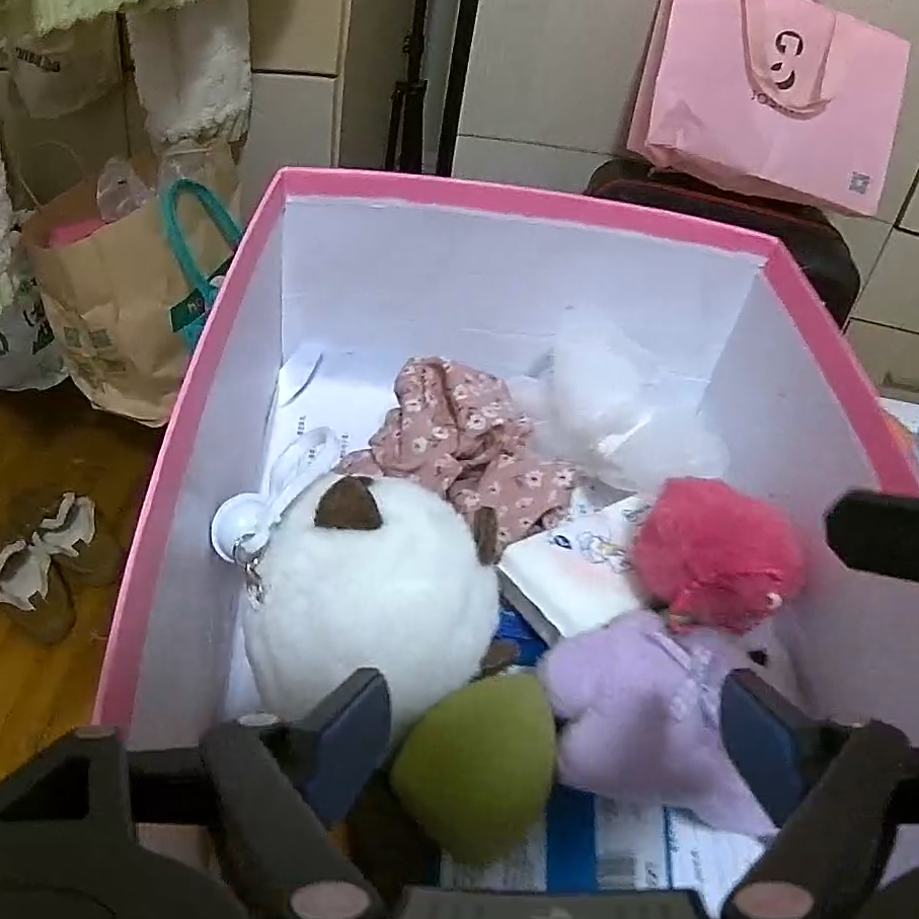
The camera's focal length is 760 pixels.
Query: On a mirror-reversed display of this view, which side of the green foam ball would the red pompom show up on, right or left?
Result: left
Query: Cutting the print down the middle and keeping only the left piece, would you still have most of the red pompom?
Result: no
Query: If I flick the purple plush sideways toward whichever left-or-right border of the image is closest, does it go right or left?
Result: right
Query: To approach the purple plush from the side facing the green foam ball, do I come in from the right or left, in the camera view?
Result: left
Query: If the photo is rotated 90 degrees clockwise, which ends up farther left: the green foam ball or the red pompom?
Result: the green foam ball
